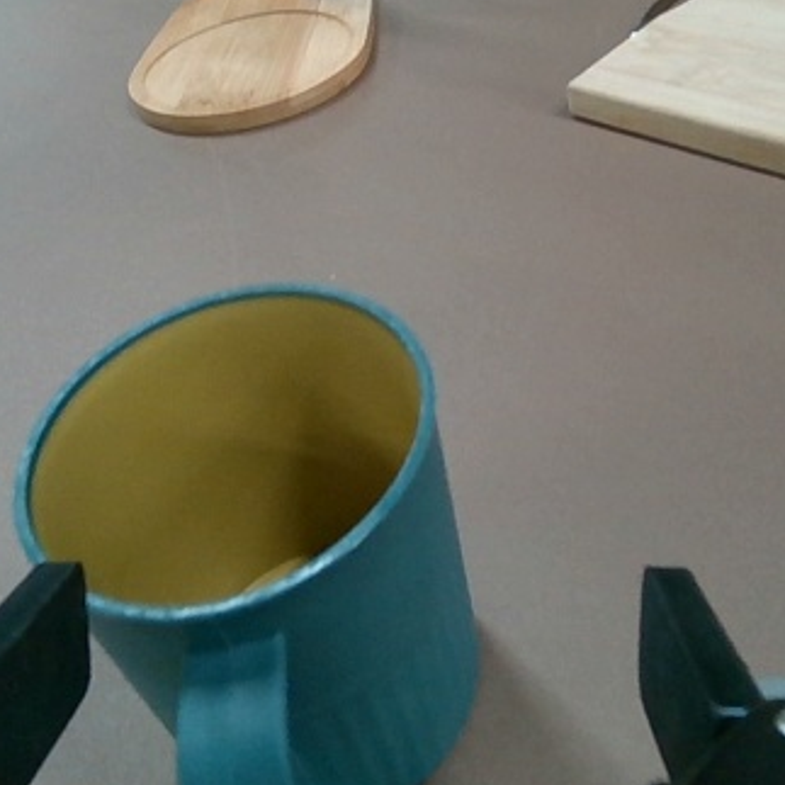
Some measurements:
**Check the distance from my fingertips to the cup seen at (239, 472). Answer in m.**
0.087

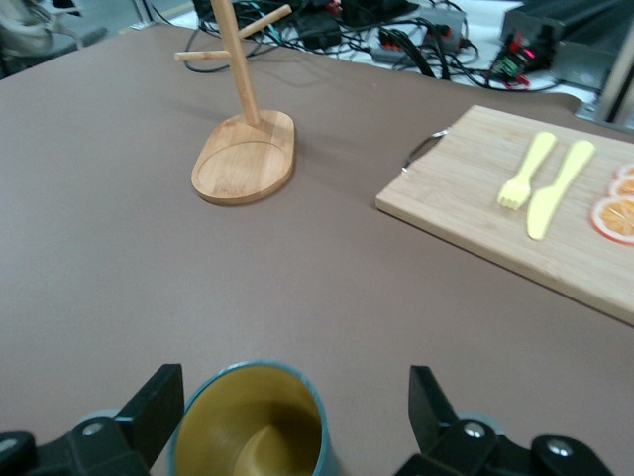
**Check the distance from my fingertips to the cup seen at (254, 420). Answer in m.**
0.128

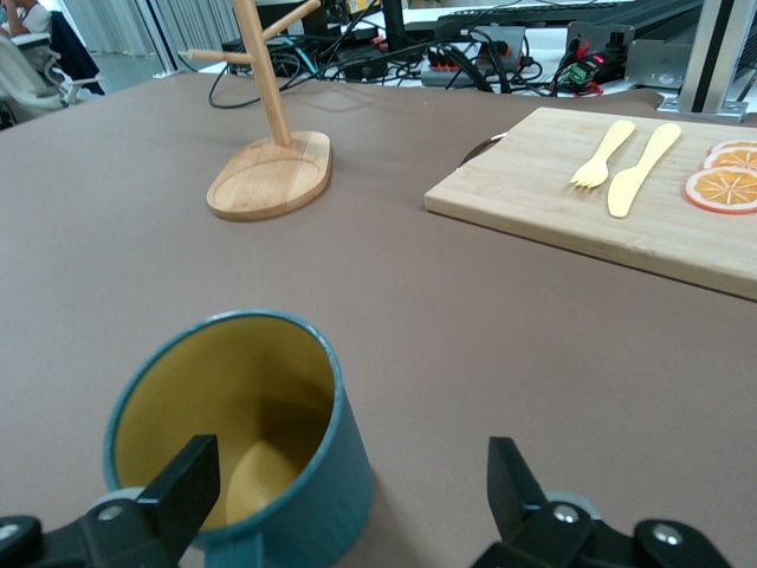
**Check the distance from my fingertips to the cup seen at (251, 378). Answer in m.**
0.081

